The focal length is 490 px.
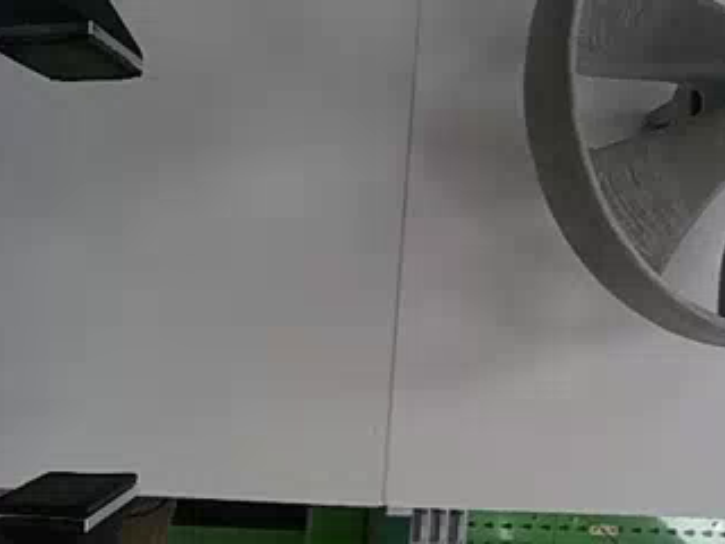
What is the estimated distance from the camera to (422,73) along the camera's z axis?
358mm

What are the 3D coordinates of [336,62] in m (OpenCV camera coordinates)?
(-0.019, -0.153, 0.358)

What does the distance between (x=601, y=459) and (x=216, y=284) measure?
0.32m

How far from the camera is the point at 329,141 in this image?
14.12 inches

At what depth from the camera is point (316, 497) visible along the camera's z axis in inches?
14.14

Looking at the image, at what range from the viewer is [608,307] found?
1.181 feet

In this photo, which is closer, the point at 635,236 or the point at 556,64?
the point at 556,64

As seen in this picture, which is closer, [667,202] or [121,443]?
[667,202]

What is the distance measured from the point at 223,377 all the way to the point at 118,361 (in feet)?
0.25

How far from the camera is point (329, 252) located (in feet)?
1.18

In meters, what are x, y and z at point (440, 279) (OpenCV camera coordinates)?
(0.058, 0.006, 0.359)

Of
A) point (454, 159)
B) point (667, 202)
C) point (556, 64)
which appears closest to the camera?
point (556, 64)

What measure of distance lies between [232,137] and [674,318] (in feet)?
1.01

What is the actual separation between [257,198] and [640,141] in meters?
0.25

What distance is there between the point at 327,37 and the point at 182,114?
0.390ft

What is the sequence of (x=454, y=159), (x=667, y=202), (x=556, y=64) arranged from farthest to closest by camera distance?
(x=454, y=159)
(x=667, y=202)
(x=556, y=64)

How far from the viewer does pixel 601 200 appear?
224 millimetres

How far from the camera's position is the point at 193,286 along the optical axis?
35.9 centimetres

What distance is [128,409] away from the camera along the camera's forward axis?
35.9 centimetres

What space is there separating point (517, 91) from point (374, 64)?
107mm

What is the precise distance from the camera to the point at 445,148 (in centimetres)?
35.8

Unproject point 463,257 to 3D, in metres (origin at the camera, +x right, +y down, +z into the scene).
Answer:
(0.075, -0.011, 0.359)

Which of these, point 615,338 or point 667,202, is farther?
point 615,338
